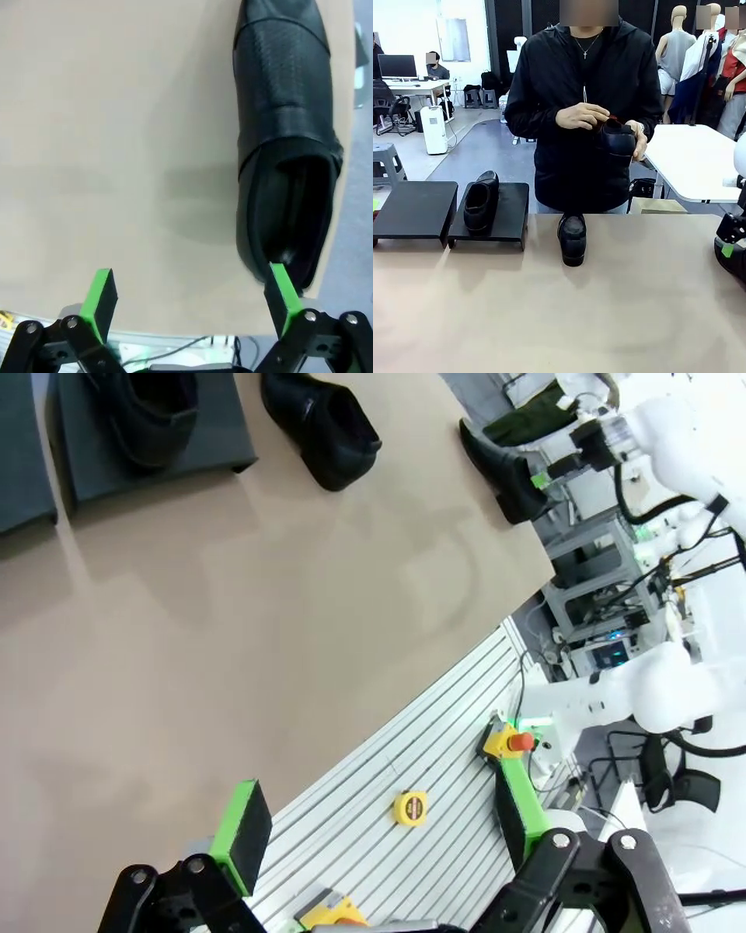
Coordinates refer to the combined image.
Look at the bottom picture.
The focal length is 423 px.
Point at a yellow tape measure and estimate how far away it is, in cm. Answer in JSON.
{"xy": [408, 808], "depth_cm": 68.4}
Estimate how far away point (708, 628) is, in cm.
255.1
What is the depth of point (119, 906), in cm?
7.7
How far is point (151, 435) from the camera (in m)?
0.289
